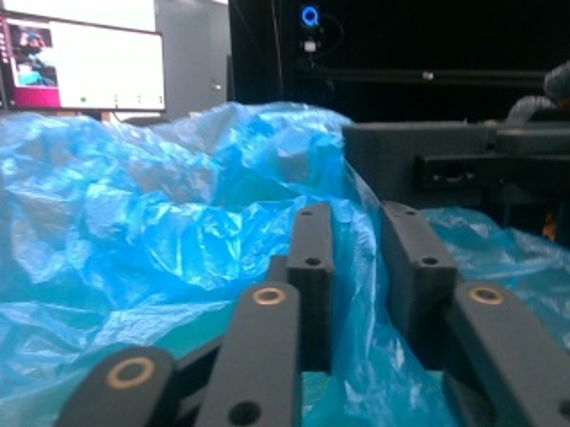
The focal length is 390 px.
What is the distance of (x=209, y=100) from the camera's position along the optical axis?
4.795m

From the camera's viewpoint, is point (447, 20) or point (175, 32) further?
point (175, 32)

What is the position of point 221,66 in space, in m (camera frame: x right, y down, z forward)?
(-0.753, -1.773, 4.706)

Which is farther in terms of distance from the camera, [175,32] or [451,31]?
[175,32]

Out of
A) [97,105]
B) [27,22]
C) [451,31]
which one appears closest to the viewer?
[451,31]

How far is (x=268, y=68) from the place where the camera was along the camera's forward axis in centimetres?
146.2

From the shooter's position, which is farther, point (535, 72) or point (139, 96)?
point (139, 96)

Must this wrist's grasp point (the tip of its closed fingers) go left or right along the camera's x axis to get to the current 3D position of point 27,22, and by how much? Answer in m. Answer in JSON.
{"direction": "left", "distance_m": 0.963}

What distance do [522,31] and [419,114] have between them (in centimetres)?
36.0

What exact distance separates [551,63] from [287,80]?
2.915 feet

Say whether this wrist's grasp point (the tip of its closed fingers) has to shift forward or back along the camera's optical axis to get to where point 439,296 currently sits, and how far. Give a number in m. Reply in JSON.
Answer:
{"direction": "back", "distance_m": 0.034}

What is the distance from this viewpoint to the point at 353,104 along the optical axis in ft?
4.641

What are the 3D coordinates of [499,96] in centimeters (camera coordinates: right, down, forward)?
(60.0, -32.6, 102.9)

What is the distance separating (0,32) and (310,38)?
1.113 metres

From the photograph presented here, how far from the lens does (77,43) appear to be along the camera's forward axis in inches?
62.55

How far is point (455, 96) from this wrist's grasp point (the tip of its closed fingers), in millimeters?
1175

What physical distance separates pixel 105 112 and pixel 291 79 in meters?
0.843

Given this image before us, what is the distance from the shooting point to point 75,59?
1600 millimetres

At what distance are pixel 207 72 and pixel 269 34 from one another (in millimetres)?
3532

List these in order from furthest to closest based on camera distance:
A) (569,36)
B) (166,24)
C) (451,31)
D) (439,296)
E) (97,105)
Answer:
(166,24) → (97,105) → (451,31) → (569,36) → (439,296)

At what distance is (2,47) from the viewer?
1.466 meters

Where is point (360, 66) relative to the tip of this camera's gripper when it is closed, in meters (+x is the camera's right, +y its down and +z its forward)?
(0.247, -0.522, 1.222)

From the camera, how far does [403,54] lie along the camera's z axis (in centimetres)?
120.8

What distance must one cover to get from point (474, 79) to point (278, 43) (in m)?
0.727

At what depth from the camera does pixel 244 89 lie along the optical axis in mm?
1459

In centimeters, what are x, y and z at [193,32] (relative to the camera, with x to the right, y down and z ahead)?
(-103.6, -206.1, 446.1)

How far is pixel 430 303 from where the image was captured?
78 millimetres
